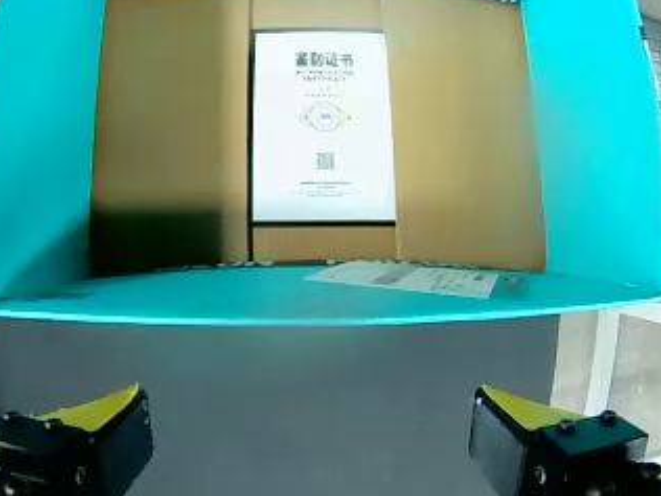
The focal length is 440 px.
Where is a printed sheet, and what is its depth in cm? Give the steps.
Position in the image: (323, 122)
Edges: (252, 129), (392, 129)
Span in pixels = 392 - 252 = 140 px
True span ≈ 11.4 cm
Distance = focal length × true span / span in pixels = 440 × 11.4 / 140 = 35.8 cm
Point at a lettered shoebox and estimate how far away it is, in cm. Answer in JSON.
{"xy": [42, 101], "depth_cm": 25.5}
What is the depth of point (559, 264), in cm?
32.6
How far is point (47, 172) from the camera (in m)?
0.270
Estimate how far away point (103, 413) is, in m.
0.096
